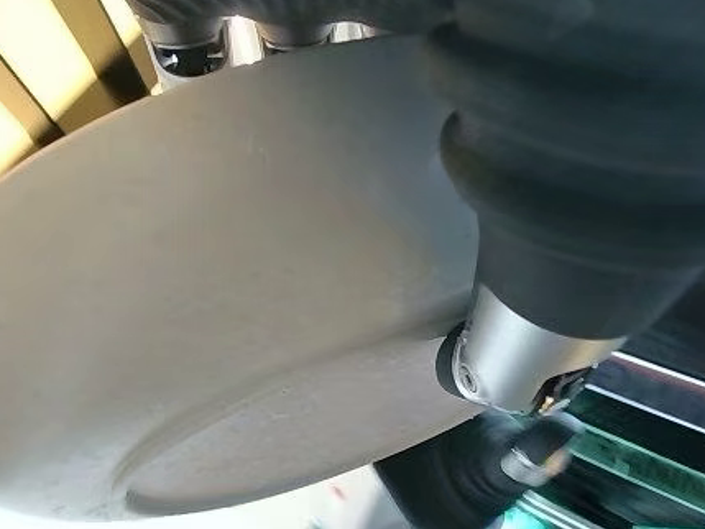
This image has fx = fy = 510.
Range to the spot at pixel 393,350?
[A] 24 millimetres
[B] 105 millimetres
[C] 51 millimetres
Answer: [B] 105 millimetres
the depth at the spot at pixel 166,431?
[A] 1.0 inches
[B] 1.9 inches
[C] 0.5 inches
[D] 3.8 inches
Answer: [D] 3.8 inches
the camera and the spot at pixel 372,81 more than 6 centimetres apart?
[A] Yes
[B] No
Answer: [A] Yes
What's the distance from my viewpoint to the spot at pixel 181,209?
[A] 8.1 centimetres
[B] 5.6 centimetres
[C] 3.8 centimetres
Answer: [A] 8.1 centimetres
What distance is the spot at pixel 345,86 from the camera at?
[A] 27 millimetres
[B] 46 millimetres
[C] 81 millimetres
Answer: [C] 81 millimetres
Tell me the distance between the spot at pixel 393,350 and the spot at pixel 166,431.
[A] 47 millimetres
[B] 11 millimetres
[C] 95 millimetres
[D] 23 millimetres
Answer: [A] 47 millimetres
